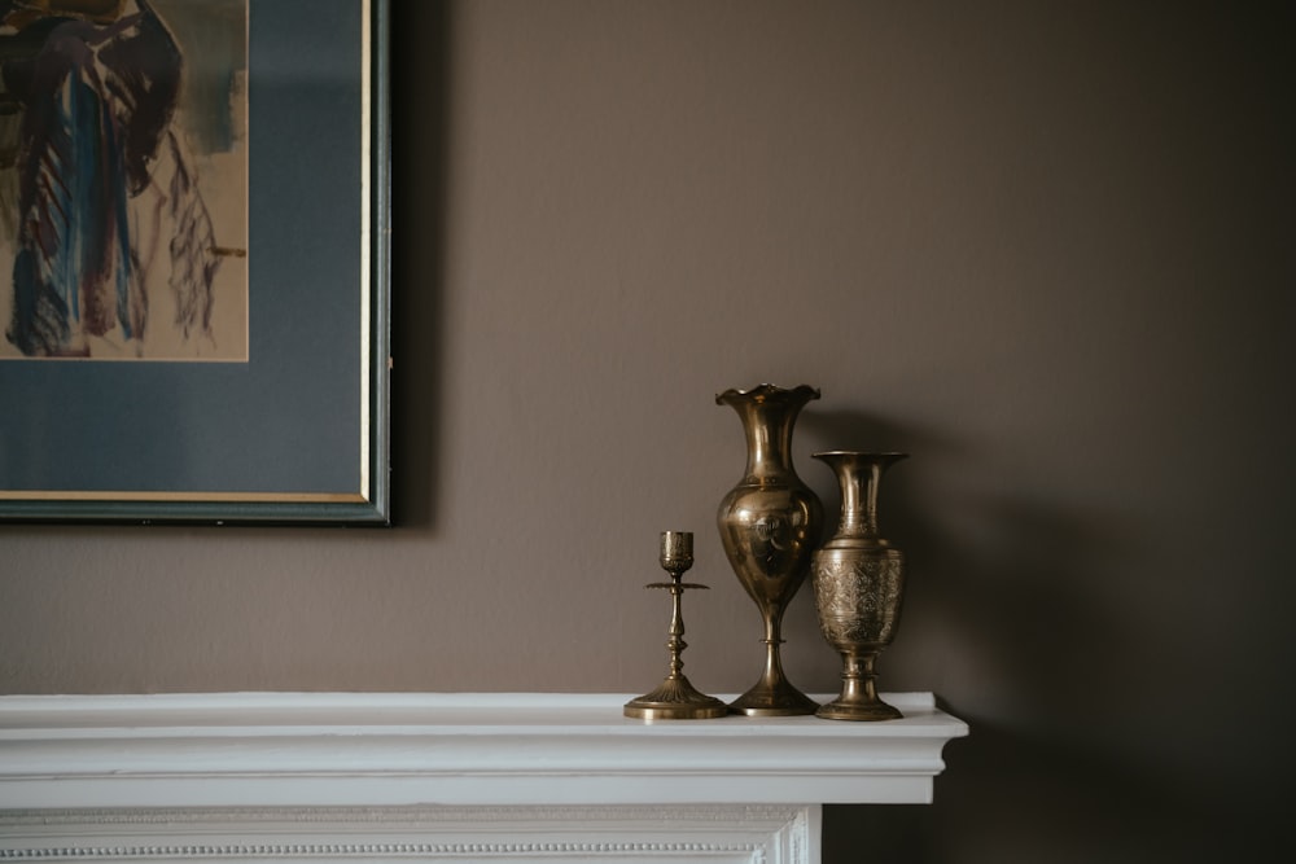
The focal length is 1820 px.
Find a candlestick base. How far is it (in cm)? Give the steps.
Position in the image: (675, 704)
Edge pixels: (626, 704), (727, 706)
Size in the image = √((727 − 626)² + (706 − 704)²) = 101 px
Physical size ≈ 7.6 cm
Depth = focal length × physical size / size in the image = 1820 × 7.6 / 101 = 137.0 cm
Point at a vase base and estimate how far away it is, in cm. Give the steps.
Position in the image: (773, 702)
Edge pixels: (730, 702), (817, 702)
Size in the image = 817 − 730 = 87 px
Physical size ≈ 6.6 cm
Depth = focal length × physical size / size in the image = 1820 × 6.6 / 87 = 138.1 cm
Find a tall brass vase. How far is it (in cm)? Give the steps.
Position in the image: (770, 533)
Edge pixels: (767, 385), (773, 714)
Size in the image = √((773 − 767)² + (714 − 385)²) = 329 px
Physical size ≈ 25.1 cm
Depth = focal length × physical size / size in the image = 1820 × 25.1 / 329 = 138.9 cm
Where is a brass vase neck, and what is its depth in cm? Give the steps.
Position in the image: (769, 426)
Edge pixels: (769, 385), (769, 479)
Size in the image = 479 − 385 = 94 px
Physical size ≈ 7.3 cm
Depth = focal length × physical size / size in the image = 1820 × 7.3 / 94 = 141.3 cm
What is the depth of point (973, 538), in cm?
145.5
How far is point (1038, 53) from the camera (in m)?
1.478
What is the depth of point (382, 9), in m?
1.448
